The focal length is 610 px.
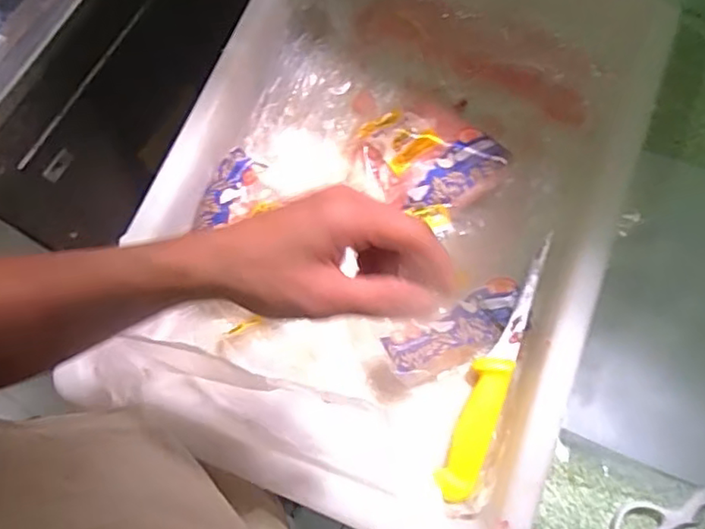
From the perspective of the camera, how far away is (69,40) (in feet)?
2.36

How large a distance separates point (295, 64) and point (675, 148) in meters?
0.42

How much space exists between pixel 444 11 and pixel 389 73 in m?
0.09

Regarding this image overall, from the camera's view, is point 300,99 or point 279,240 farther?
point 300,99

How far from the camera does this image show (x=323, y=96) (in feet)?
2.15

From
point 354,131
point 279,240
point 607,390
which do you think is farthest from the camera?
point 354,131

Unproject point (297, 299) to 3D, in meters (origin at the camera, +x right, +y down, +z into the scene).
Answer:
(-0.028, 0.018, 0.326)

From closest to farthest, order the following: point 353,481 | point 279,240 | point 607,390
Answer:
1. point 279,240
2. point 353,481
3. point 607,390

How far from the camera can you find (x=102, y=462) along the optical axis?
1.272ft

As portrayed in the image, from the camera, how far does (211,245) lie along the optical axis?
341 millimetres

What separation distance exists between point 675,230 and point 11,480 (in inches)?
22.56

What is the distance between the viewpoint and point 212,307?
605 mm

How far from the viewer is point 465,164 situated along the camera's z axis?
1.879 feet

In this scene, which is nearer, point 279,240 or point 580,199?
point 279,240

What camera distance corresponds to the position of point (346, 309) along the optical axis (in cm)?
33.0

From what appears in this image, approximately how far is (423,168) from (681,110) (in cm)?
29.8

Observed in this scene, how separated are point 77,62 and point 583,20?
0.59 meters

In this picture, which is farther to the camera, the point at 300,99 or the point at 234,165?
the point at 300,99

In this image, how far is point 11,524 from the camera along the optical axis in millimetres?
294

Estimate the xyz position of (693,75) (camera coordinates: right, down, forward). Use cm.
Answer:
(37.5, -20.9, 64.7)

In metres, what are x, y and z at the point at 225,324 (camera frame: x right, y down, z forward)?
(-0.123, 0.057, 0.602)

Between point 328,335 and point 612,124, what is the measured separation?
355 mm

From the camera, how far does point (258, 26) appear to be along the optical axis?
24.85 inches
